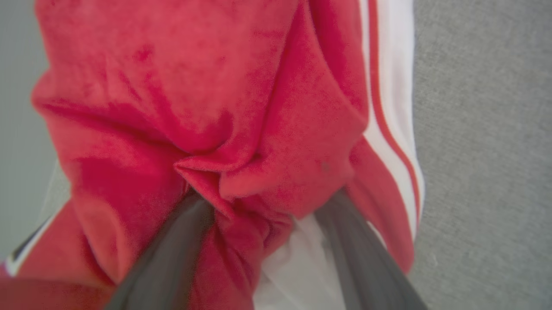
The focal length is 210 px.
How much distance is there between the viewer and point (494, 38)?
104 mm

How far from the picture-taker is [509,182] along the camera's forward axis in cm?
10.2

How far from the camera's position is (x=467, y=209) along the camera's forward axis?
0.104m

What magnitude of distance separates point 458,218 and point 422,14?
0.108 metres

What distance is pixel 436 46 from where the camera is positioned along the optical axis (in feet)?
0.350

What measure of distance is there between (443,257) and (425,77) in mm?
93

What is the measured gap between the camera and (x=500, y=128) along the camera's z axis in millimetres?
103

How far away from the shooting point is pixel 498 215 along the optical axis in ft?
0.335

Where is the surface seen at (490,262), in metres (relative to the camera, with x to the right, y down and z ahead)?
(0.112, 0.059, 0.102)

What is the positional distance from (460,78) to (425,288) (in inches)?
4.36

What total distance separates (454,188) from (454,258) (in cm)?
3.6

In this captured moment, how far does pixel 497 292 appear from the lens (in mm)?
102

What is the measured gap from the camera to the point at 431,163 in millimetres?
106

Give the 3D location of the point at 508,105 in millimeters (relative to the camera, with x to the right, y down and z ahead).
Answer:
(121, -22, 102)

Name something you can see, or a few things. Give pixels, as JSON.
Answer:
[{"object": "garment", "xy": [241, 99]}]
